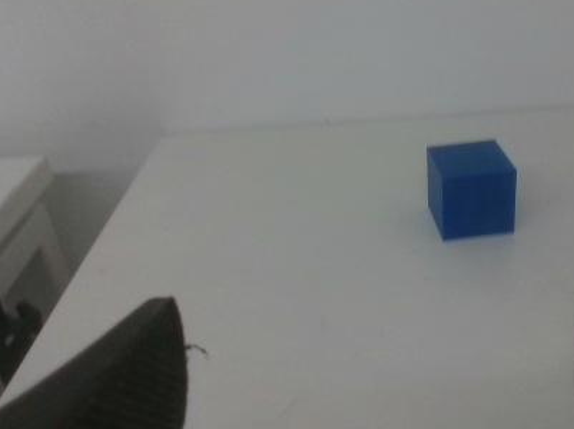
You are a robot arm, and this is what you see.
<question>3.5 in of clearance, enough for the blue cube?</question>
<answer>Yes</answer>
